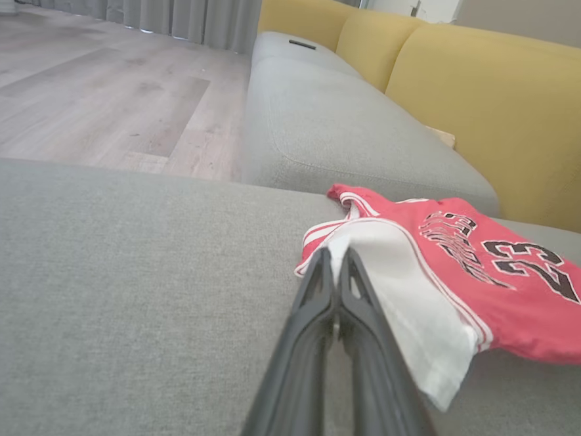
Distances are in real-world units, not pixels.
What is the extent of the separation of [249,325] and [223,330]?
0.017 meters

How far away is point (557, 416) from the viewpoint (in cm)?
18.8

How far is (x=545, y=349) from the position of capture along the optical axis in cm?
17.6

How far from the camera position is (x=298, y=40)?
6.932 ft

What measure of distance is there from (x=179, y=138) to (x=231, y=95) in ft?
2.628

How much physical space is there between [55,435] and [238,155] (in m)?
1.260

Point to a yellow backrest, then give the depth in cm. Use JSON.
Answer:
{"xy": [537, 104], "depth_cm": 67.8}

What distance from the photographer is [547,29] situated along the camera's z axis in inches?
39.82

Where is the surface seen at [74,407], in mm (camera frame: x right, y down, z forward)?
(-104, 91, 161)

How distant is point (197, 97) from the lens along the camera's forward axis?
6.068ft

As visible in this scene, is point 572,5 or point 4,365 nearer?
point 4,365

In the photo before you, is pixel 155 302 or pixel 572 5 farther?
pixel 572 5

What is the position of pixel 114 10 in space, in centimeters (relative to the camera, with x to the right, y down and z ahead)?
(-160.3, -190.6, 314.4)

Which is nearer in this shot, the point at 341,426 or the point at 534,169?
the point at 341,426

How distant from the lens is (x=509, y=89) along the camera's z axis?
0.772 metres

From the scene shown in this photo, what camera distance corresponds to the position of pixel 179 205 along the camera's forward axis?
324 mm

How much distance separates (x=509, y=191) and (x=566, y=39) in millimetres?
679

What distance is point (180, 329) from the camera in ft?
0.668
